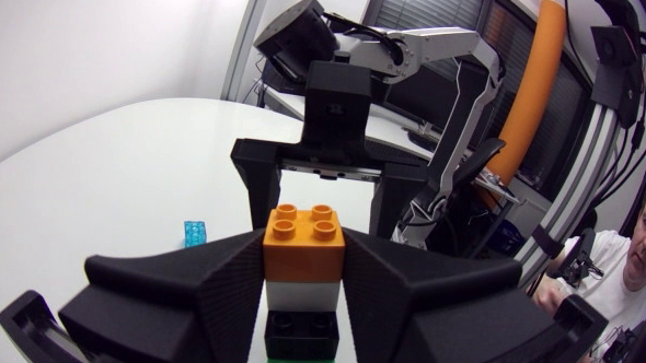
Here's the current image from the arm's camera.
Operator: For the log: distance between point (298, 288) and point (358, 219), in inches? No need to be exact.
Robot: 19 inches.
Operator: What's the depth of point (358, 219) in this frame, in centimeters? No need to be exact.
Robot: 57 centimeters.
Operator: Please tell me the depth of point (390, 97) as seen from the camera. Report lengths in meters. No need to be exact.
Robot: 1.72 meters.
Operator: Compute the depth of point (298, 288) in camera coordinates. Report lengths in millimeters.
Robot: 96 millimeters.
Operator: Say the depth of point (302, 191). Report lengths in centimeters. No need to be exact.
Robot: 58 centimeters.
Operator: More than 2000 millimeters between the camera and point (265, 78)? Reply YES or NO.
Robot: NO.
